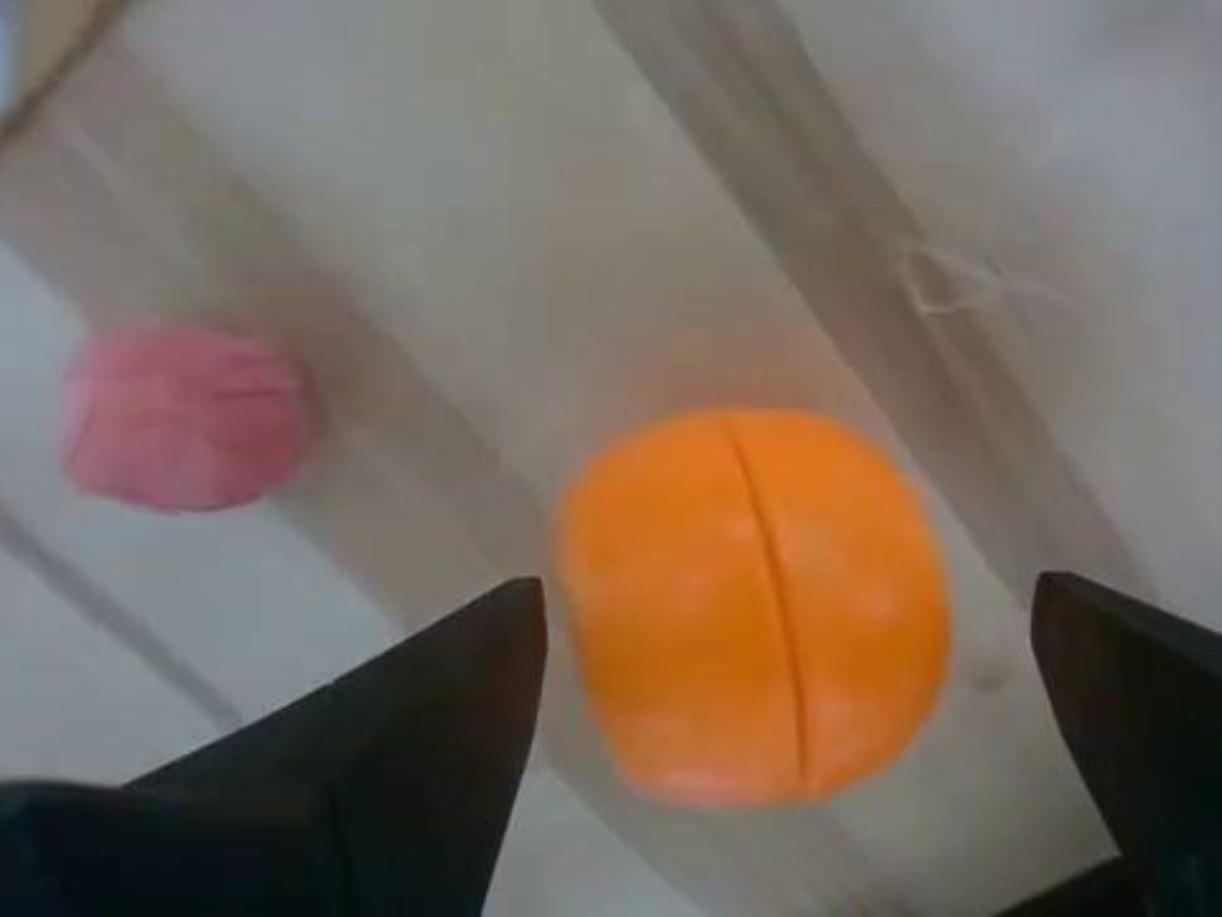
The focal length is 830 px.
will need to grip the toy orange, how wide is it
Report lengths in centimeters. 4.4 centimetres.
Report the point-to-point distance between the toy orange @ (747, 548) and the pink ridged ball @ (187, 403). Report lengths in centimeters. 7.8 centimetres.
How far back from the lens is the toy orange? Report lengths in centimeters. 9.3 centimetres.
